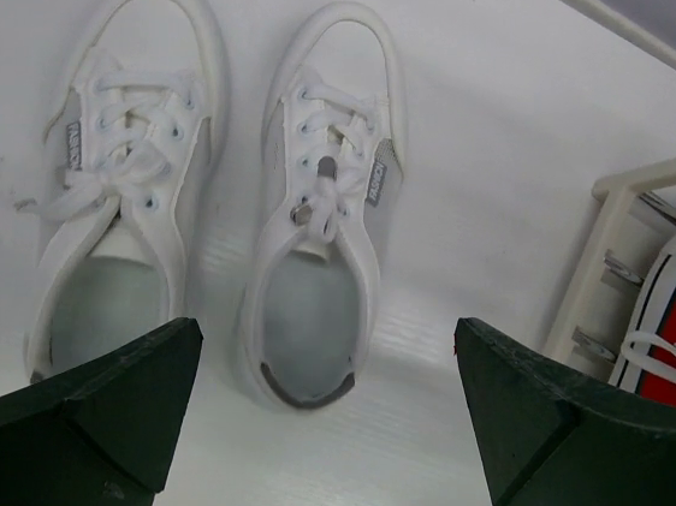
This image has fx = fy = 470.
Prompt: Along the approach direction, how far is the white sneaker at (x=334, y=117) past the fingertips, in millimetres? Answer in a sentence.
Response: Along the tool axis, the white sneaker at (x=334, y=117) sits beyond the tool tip by 137 mm.

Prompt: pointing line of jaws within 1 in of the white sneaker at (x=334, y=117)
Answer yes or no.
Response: yes

